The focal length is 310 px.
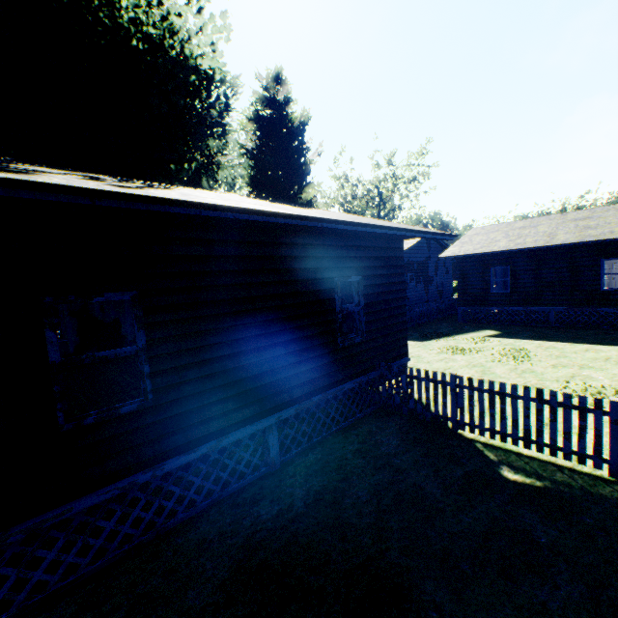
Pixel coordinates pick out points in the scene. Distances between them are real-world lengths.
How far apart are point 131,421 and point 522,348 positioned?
14.6 metres

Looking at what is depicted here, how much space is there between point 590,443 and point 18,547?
907 cm

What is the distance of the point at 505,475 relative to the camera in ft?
17.2

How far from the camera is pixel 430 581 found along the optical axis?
11.6 ft

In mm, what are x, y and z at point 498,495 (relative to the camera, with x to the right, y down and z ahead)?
(2936, 2891, 4781)

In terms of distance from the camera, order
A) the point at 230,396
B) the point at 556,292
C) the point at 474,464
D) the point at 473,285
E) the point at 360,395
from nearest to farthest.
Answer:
the point at 230,396 → the point at 474,464 → the point at 360,395 → the point at 556,292 → the point at 473,285

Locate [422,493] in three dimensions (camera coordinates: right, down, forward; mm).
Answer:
(1816, 2959, 4945)

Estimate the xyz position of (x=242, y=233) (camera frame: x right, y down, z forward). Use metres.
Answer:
(-1.14, -1.30, 5.32)

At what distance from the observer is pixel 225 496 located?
17.1 ft

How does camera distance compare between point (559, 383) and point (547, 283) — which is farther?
point (547, 283)

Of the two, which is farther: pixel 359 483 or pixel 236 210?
pixel 359 483

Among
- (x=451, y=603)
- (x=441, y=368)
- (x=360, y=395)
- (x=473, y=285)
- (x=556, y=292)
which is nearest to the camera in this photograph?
(x=451, y=603)

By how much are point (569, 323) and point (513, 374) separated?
446 inches

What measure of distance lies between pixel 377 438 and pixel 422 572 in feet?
10.2

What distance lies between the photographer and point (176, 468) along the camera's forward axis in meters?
4.69

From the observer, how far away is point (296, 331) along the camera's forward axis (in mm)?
6195

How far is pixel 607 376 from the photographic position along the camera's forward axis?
9.38 metres

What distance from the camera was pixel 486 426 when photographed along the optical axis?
634cm

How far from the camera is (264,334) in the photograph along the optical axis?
5.65 m

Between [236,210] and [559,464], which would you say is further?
[559,464]

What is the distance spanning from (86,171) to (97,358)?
21.1 feet

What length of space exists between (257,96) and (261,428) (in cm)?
1897

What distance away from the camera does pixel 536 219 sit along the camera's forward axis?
68.7ft
